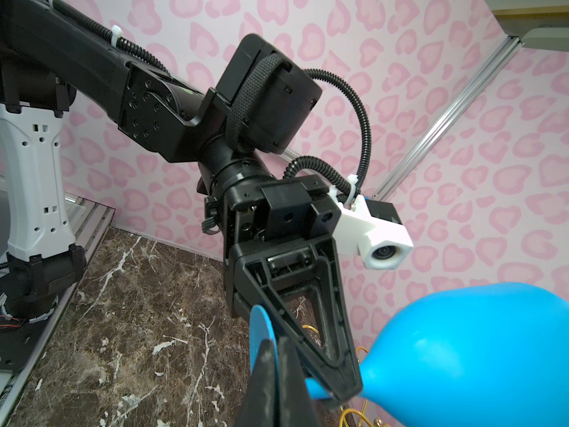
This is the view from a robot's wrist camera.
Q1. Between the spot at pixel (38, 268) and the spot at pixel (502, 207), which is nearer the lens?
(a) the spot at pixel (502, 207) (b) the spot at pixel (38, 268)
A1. b

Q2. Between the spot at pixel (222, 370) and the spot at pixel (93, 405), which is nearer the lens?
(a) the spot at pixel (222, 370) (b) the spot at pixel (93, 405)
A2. b

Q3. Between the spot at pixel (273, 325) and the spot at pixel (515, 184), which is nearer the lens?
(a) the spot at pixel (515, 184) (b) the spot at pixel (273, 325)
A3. b

